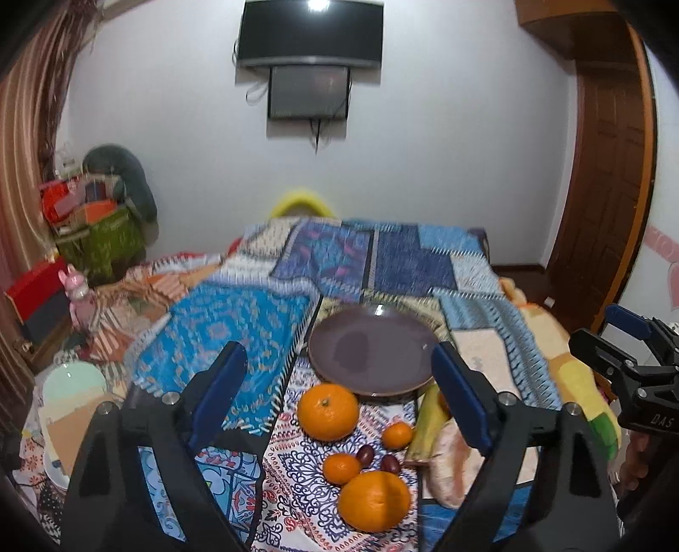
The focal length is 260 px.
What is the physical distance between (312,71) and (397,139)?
59.1 cm

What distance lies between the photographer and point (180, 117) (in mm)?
1023

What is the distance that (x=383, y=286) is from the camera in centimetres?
55.3

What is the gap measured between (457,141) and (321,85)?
2.799ft

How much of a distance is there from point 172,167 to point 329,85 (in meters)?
0.946

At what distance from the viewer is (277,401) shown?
0.275 m

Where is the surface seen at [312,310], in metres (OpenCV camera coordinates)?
(-0.048, 0.061, 0.438)

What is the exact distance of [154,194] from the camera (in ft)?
3.896

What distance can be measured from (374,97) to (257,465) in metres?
1.499

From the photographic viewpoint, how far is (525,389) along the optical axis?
0.295 m

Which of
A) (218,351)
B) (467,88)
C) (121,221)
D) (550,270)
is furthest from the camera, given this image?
(550,270)

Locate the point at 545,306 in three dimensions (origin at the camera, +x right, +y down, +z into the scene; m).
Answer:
(1.529, 0.244, 1.485)

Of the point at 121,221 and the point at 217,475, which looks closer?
the point at 217,475

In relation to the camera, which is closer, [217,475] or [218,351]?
[217,475]

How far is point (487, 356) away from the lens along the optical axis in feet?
1.168

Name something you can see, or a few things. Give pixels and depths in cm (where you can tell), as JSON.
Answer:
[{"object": "empty brown plate", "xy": [374, 353], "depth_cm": 37.0}, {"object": "pink toy", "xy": [79, 293]}, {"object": "pale green dish", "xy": [74, 382]}]

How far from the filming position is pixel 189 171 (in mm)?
1183

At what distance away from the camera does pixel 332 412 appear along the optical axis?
0.239 m
